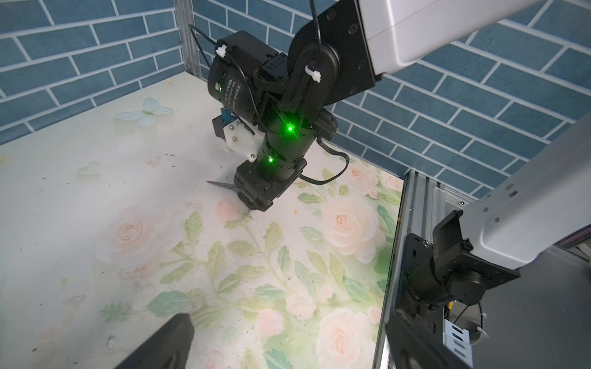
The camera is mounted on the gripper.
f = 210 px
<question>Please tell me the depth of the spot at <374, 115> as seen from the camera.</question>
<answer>Looks like 0.495 meters.</answer>
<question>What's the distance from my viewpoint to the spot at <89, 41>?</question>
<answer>Close to 0.423 meters.</answer>
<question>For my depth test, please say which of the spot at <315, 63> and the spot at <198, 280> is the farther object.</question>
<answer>That's the spot at <198, 280>.</answer>
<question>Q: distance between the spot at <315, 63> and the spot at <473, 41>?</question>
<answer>About 0.385 meters, straight-line.</answer>
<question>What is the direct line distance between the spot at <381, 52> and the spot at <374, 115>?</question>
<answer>They're about 0.390 meters apart.</answer>
